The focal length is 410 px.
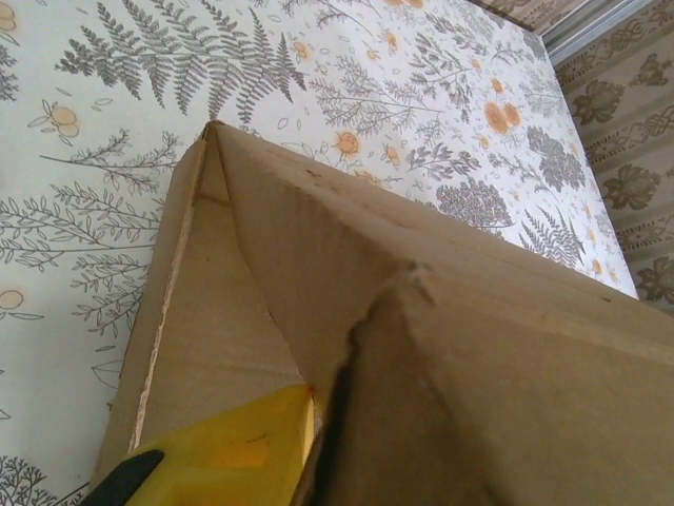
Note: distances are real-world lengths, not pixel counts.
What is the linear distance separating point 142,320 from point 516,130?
461mm

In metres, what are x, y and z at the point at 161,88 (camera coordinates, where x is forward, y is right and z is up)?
(0.240, -0.106, 0.098)

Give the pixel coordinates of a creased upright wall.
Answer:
(474,317)

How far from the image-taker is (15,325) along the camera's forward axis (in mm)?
171

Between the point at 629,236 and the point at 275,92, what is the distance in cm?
57.2

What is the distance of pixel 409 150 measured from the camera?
0.356m

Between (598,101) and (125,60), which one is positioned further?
(598,101)

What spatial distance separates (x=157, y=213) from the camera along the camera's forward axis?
21.8 centimetres

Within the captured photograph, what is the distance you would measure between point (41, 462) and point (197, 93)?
0.677ft

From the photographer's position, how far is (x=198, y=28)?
26.8 cm

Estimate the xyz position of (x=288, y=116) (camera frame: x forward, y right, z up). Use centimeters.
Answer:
(28.9, -3.7, 9.7)

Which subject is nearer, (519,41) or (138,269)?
(138,269)

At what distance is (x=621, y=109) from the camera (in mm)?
596

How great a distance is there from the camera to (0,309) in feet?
0.557

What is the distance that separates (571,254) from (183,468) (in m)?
0.504

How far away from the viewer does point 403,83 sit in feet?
1.248

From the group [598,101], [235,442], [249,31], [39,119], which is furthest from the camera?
[598,101]

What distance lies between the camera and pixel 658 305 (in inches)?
22.65
